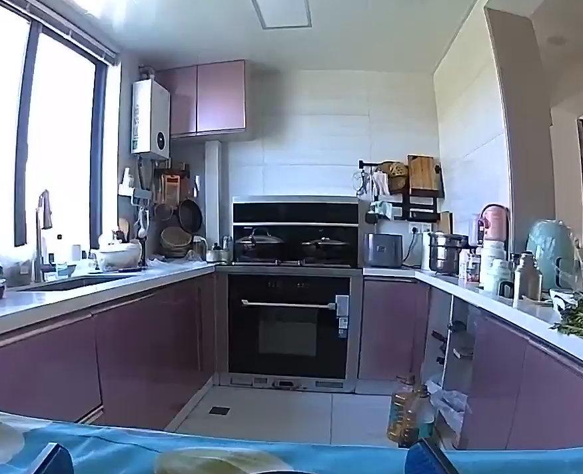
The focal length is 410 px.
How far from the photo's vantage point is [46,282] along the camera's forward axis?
1473 millimetres

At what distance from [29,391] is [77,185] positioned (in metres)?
1.67

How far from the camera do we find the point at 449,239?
2.11 meters

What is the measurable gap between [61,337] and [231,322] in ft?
5.14

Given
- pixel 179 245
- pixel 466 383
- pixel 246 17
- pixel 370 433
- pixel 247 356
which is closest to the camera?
pixel 466 383

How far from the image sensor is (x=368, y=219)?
2.93 m

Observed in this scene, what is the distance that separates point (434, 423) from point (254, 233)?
1684 millimetres

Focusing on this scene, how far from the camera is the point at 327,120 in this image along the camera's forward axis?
301.5cm

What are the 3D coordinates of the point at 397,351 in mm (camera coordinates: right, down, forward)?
(665, 673, 2400)

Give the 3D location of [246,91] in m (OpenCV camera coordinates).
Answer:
(-0.290, -1.059, 2.806)

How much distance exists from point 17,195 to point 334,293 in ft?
5.98

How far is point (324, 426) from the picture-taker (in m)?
1.95

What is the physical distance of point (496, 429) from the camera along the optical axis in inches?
41.49

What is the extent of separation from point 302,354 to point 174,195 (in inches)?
57.47

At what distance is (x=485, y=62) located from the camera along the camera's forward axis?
1.87 metres

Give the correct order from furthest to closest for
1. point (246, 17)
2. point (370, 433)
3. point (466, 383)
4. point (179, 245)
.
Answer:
point (179, 245) → point (246, 17) → point (370, 433) → point (466, 383)

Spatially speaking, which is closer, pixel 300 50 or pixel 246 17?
pixel 246 17

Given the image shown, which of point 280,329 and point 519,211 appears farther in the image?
point 280,329

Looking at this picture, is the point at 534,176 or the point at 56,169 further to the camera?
the point at 56,169

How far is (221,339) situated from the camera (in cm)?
250.1

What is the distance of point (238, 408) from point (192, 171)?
5.891 feet

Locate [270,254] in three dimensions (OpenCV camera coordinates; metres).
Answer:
(-0.138, 0.113, 2.658)

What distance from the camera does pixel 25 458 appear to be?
31.9cm
